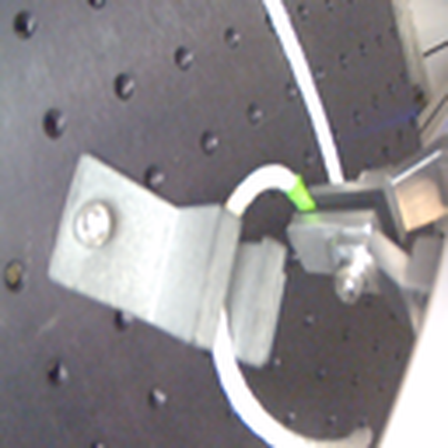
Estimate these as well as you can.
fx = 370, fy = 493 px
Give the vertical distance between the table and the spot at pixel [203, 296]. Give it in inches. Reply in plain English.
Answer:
It's 1.1 inches up.
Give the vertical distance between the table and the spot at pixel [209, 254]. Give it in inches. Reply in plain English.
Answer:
Its height is 1.1 inches.
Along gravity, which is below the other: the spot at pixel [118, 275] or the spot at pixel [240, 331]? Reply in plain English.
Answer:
The spot at pixel [118, 275] is lower.
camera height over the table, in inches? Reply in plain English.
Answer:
It's 4.2 inches up.
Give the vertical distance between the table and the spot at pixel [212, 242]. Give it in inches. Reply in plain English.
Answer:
Its height is 1.1 inches.
